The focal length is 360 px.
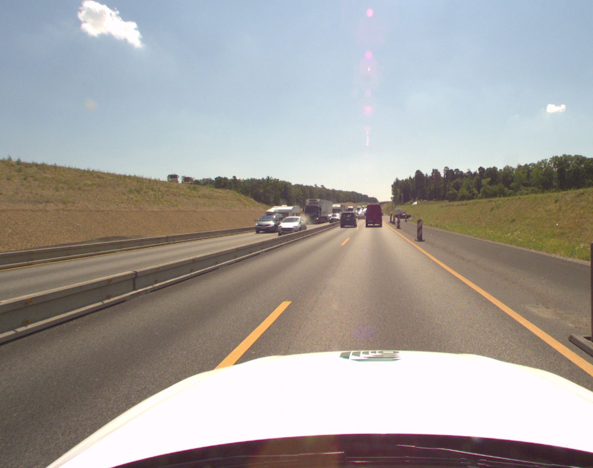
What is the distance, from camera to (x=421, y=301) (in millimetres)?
6125

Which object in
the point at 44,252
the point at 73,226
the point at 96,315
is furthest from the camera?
the point at 73,226

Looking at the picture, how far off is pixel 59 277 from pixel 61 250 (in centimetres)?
524

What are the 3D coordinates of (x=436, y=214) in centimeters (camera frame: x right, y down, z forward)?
(2487, -326, 6060)

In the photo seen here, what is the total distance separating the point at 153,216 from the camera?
69.4 metres

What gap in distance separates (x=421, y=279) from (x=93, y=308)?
631 centimetres

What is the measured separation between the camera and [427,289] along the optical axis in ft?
23.5

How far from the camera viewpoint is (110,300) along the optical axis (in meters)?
7.15

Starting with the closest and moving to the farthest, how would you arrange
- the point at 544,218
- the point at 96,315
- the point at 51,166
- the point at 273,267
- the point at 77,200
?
the point at 96,315
the point at 273,267
the point at 544,218
the point at 77,200
the point at 51,166

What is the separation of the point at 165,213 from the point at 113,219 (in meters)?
15.6

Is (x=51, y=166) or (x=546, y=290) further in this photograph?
(x=51, y=166)

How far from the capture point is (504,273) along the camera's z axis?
8.38m

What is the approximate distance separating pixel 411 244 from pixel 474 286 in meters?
10.7

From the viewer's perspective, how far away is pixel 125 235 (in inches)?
2184

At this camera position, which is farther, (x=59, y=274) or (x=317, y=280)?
(x=59, y=274)

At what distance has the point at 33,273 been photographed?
489 inches

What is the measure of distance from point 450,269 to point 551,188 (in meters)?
27.0

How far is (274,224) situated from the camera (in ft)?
111

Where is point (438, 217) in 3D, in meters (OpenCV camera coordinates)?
(23.40, -2.66, 56.16)

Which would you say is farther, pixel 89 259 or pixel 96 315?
pixel 89 259

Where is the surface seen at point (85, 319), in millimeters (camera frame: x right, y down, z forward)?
(-3091, 1260, 6317)

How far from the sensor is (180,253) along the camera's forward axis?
17.2 m

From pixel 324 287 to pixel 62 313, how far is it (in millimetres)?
4314
